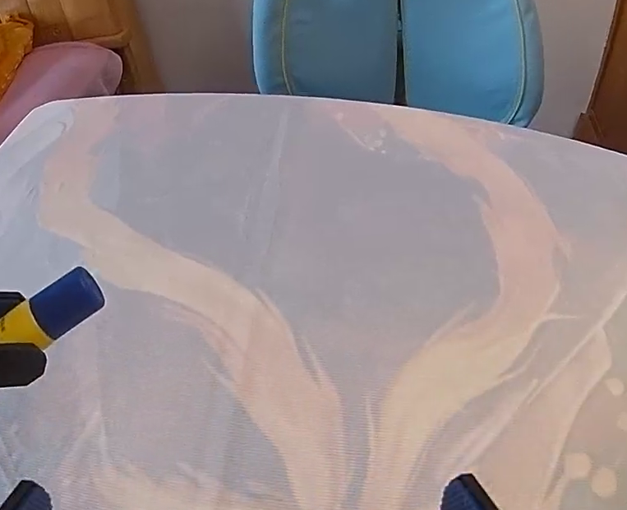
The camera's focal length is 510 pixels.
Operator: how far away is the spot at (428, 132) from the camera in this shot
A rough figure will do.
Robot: 0.35 m
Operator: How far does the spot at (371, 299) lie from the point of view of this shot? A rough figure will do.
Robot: 0.25 m
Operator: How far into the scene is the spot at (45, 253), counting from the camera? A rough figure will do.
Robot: 0.29 m
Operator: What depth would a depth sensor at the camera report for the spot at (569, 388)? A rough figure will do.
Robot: 0.22 m
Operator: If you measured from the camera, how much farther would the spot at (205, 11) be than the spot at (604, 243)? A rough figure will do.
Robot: 0.78 m
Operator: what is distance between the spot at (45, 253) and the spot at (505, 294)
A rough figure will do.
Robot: 0.27 m
